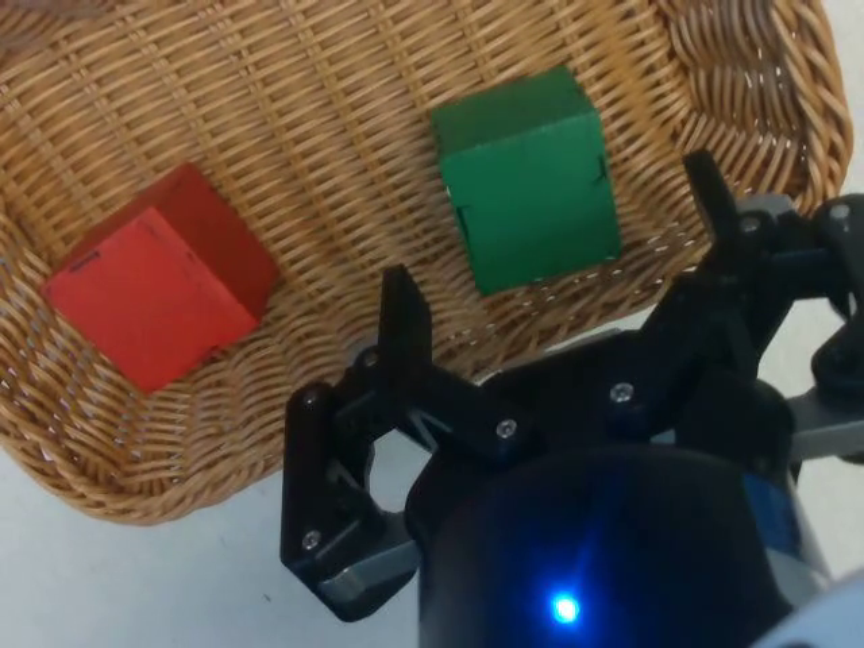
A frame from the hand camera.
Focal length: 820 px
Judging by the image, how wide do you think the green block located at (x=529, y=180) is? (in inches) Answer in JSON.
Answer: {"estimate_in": 1.9}
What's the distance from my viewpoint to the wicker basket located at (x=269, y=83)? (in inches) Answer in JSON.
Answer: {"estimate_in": 11.3}
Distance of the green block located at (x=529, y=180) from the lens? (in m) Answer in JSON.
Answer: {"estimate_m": 0.252}
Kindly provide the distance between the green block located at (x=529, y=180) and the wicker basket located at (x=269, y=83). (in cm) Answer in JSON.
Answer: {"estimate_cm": 10.1}
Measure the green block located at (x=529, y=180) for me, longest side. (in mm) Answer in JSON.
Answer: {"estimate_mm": 70}
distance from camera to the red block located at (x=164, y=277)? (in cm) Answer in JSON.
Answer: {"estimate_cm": 25.8}
